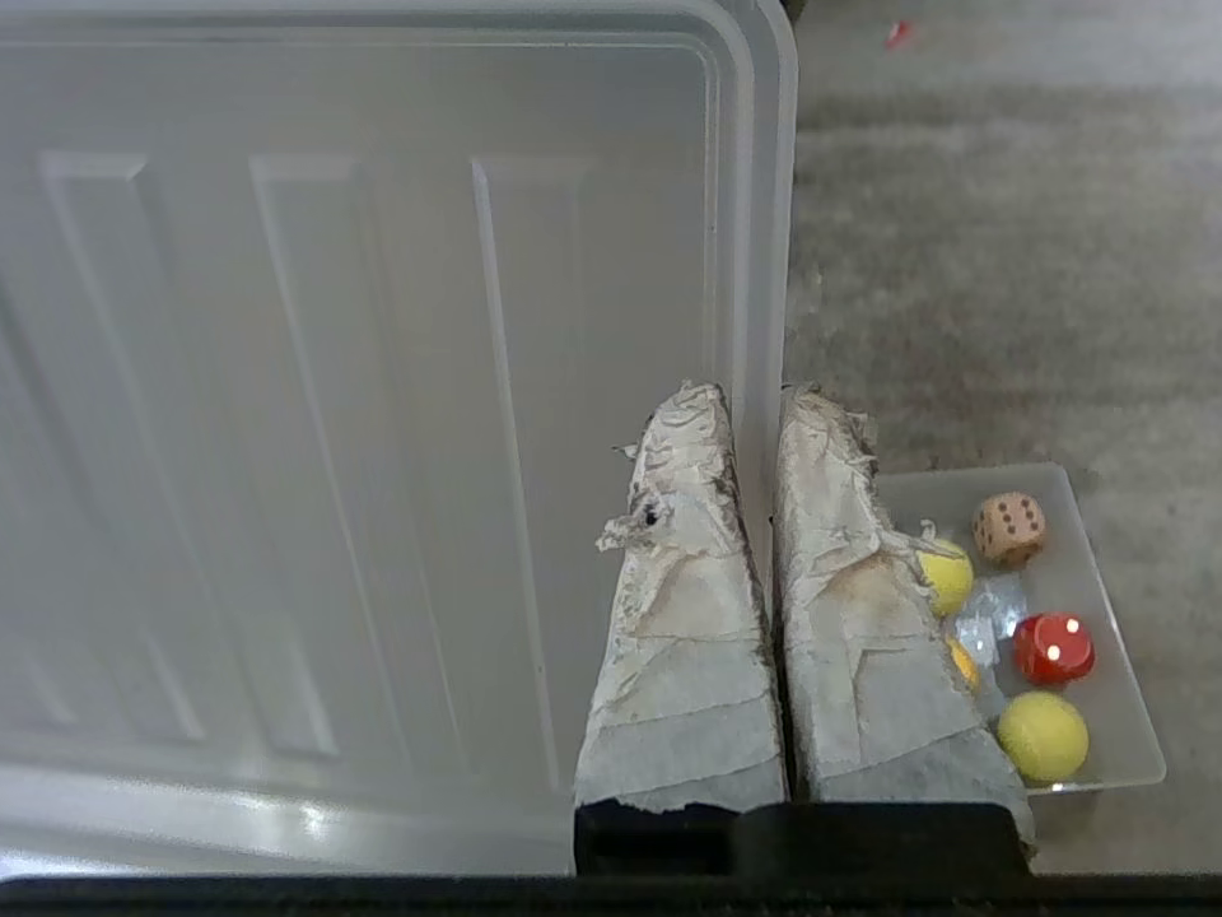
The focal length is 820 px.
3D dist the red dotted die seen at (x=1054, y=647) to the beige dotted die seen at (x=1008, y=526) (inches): 4
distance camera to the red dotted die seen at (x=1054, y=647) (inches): 26
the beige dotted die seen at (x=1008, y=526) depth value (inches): 28
